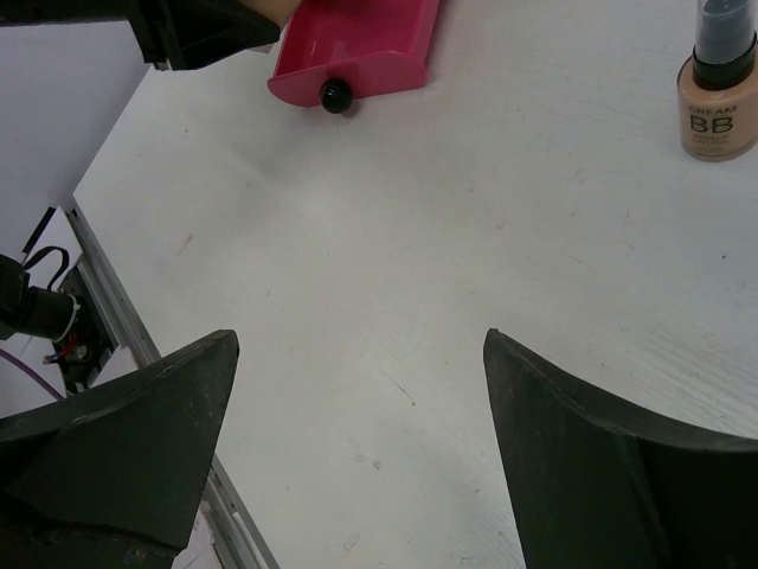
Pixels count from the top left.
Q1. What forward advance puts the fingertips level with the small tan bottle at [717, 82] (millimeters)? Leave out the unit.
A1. 126

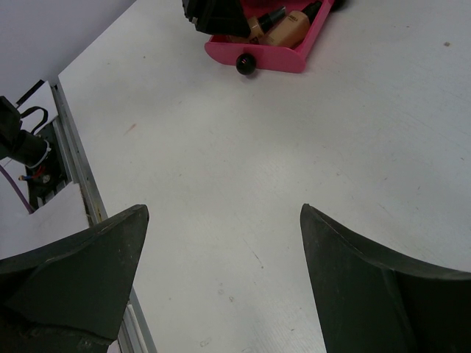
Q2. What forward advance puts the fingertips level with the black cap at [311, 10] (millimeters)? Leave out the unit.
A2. 351

